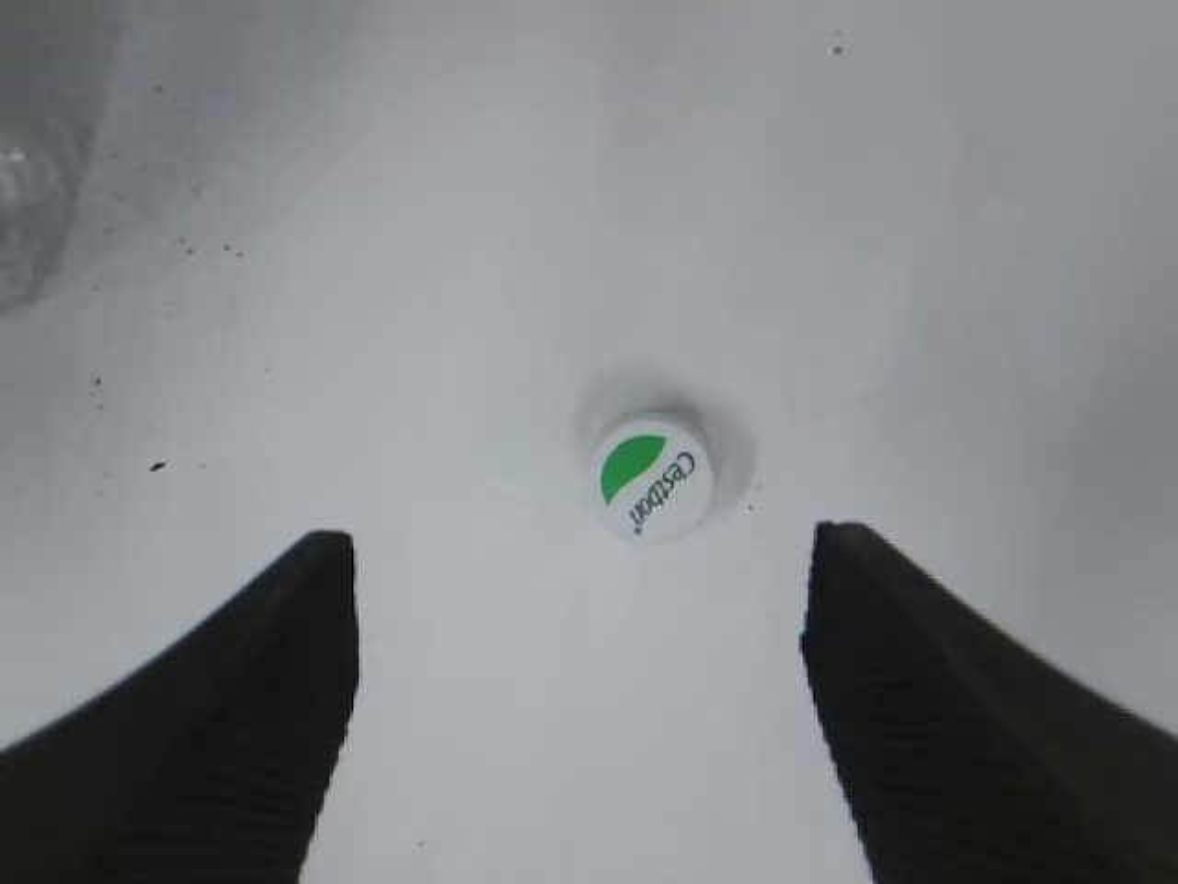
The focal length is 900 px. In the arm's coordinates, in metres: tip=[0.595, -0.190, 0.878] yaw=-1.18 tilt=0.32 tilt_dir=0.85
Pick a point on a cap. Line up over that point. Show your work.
Cap: pixel (650, 481)
Going straight down, the gripper lands at: (631, 466)
Offset right in the image ≈ 0.005 m
Offset up in the image ≈ -0.004 m
Image right, in the arm's axes = (cos(yaw), sin(yaw)) = (cos(-1.18), sin(-1.18)) = (0.381, -0.925)
Image up, in the arm's axes = (-sin(yaw), cos(yaw)) = (0.925, 0.381)
Move = offset right * image right + offset up * image up = 0.005 * (0.381, -0.925) + (-0.004) * (0.925, 0.381) = (-0.002, -0.006) m
Target = tip + move = (0.595, -0.190) + (-0.002, -0.006) = (0.593, -0.196) m
Distance to move = sqrt((-0.002)^2 + (-0.006)^2) = 0.006 m
Lined up before the move (within 0.02 m)? 0.006 < 0.02, so yes
